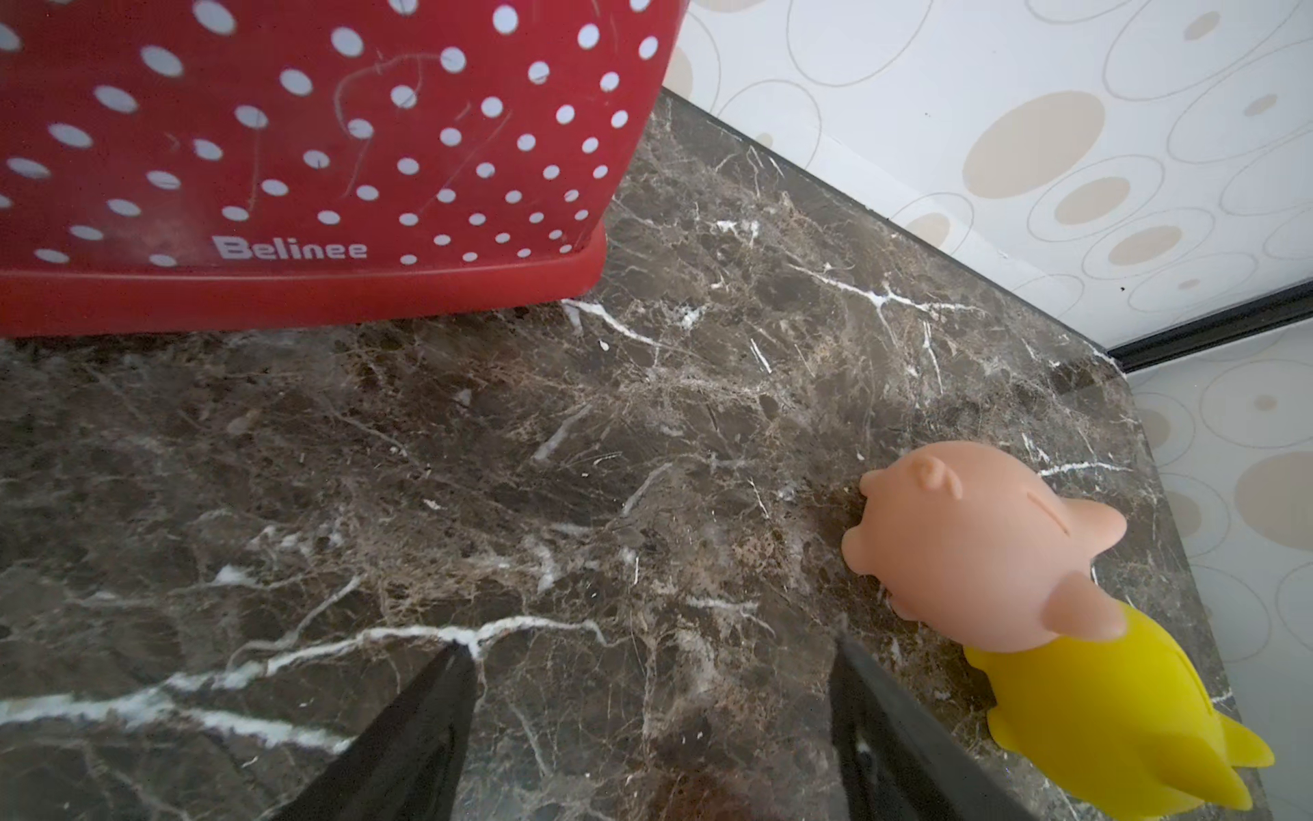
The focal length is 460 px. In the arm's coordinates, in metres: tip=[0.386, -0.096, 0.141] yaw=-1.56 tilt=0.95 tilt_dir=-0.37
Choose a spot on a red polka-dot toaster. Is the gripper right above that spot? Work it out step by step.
Red polka-dot toaster: at (267, 163)
Spot straight below the gripper: (515, 640)
Error right in the image ~ -0.101 m
Error up in the image ~ 0.120 m
Image right, in the arm's axes = (cos(yaw), sin(yaw)) = (cos(-1.56), sin(-1.56)) = (0.011, -1.000)
Image up, in the arm's axes = (-sin(yaw), cos(yaw)) = (1.000, 0.011)
Move = error right * image right + error up * image up = -0.101 * (0.011, -1.000) + 0.120 * (1.000, 0.011) = (0.119, 0.102) m
Goal = tip + move = (0.386, -0.096) + (0.119, 0.102) = (0.505, 0.006) m
Length of the move = sqrt(0.119**2 + 0.102**2) = 0.157 m
Lined up (within 0.02 m)? 0.157 >= 0.02, so no
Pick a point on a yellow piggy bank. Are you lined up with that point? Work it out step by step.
Yellow piggy bank: at (1105, 711)
Spot straight below the gripper: (515, 640)
Error right in the image ~ 0.312 m
Error up in the image ~ -0.040 m
Image right, in the arm's axes = (cos(yaw), sin(yaw)) = (cos(-1.56), sin(-1.56)) = (0.011, -1.000)
Image up, in the arm's axes = (-sin(yaw), cos(yaw)) = (1.000, 0.011)
Move = error right * image right + error up * image up = 0.312 * (0.011, -1.000) + (-0.040) * (1.000, 0.011) = (-0.037, -0.312) m
Goal = tip + move = (0.386, -0.096) + (-0.037, -0.312) = (0.349, -0.408) m
Length of the move = sqrt((-0.037)**2 + (-0.312)**2) = 0.314 m
Lined up (within 0.02 m)? 0.314 >= 0.02, so no
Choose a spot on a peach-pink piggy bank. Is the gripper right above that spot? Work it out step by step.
Peach-pink piggy bank: at (978, 549)
Spot straight below the gripper: (515, 640)
Error right in the image ~ 0.214 m
Error up in the image ~ 0.037 m
Image right, in the arm's axes = (cos(yaw), sin(yaw)) = (cos(-1.56), sin(-1.56)) = (0.011, -1.000)
Image up, in the arm's axes = (-sin(yaw), cos(yaw)) = (1.000, 0.011)
Move = error right * image right + error up * image up = 0.214 * (0.011, -1.000) + 0.037 * (1.000, 0.011) = (0.039, -0.214) m
Goal = tip + move = (0.386, -0.096) + (0.039, -0.214) = (0.425, -0.310) m
Length of the move = sqrt(0.039**2 + (-0.214)**2) = 0.218 m
Lined up (within 0.02 m)? 0.218 >= 0.02, so no
